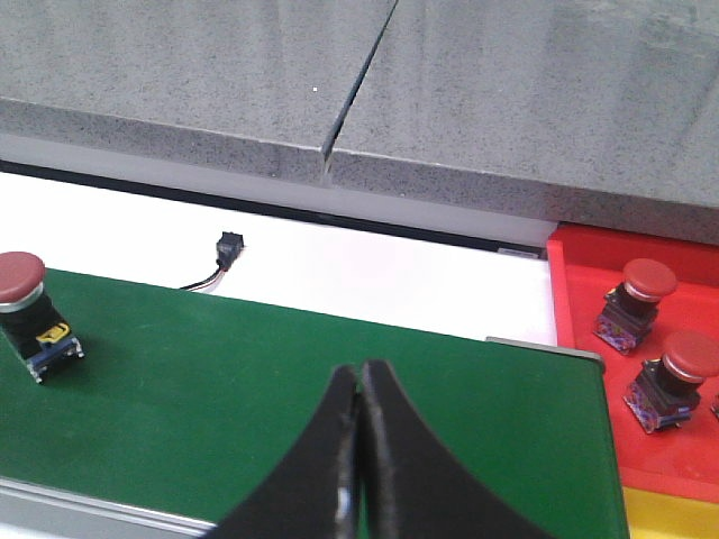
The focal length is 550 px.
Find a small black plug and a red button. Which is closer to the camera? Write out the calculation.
Small black plug: pixel (230, 244), depth ≈ 51.3 cm
Red button: pixel (20, 268), depth ≈ 30.0 cm
Depths: 30.0 < 51.3
Closer: red button
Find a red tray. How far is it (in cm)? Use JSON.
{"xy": [675, 460], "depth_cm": 38.8}
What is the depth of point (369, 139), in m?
0.506
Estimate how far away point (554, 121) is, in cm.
54.8
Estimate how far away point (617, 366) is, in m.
0.445
